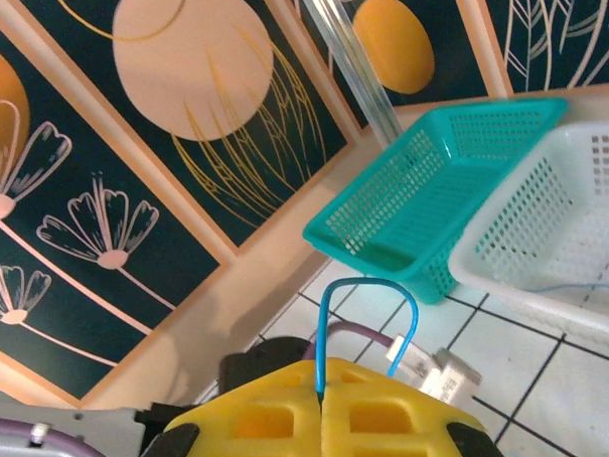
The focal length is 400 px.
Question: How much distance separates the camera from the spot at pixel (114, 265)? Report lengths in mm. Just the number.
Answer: 624

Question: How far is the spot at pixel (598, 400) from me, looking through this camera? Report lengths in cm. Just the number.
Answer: 34.9

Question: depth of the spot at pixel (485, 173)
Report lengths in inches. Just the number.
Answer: 26.0

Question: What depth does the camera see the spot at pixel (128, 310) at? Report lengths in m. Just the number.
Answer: 0.645

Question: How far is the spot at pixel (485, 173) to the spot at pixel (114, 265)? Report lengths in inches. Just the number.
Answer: 24.4

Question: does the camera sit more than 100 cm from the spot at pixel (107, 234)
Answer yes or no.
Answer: No

